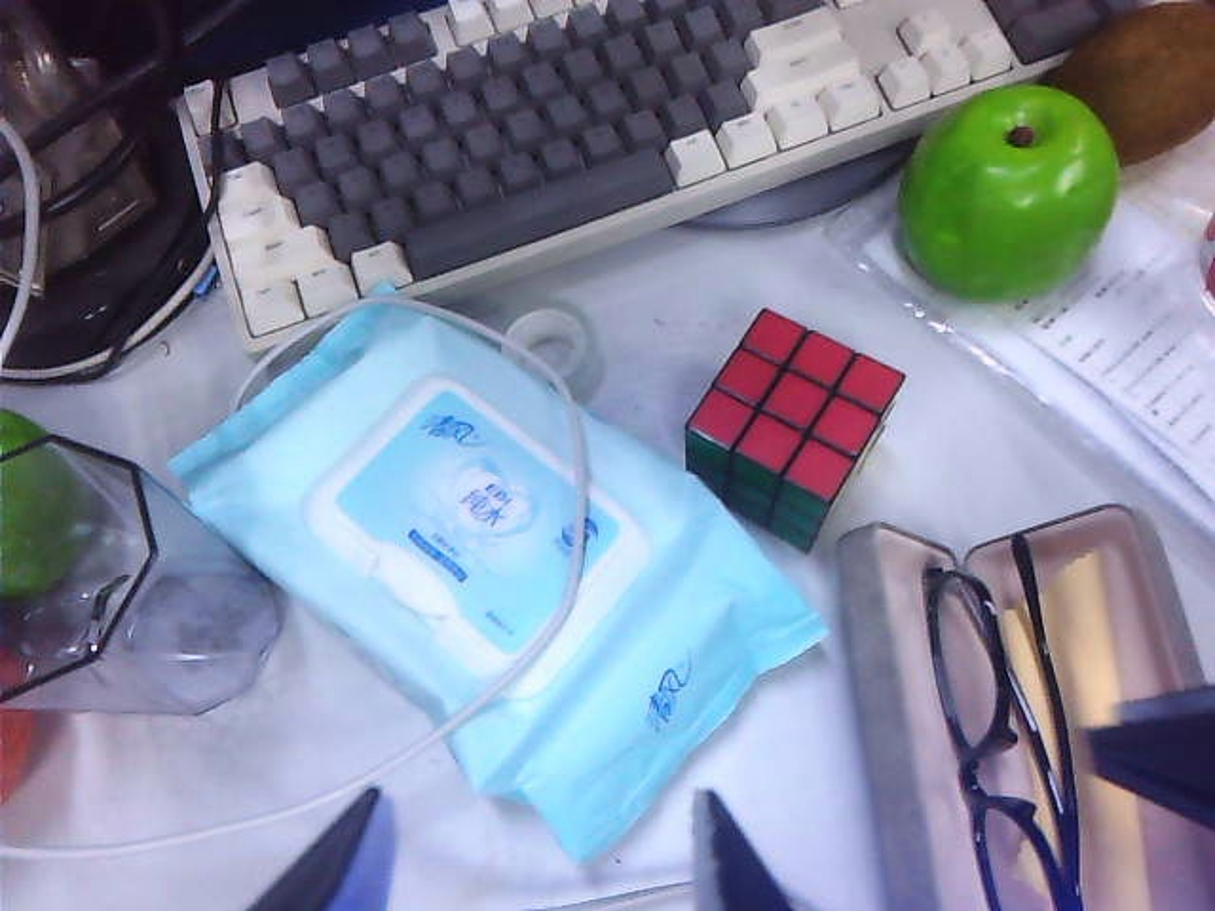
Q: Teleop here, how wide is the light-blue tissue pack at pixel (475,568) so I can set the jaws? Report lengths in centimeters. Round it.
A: Probably around 12 centimeters.
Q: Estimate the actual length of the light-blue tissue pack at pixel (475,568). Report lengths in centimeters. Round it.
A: 21 centimeters.
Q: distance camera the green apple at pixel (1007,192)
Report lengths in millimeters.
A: That's 312 millimeters.
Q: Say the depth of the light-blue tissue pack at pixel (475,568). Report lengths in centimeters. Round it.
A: The camera is 30 centimeters from the light-blue tissue pack at pixel (475,568).
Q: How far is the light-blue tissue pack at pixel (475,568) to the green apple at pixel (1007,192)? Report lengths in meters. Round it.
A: That's roughly 0.23 meters.
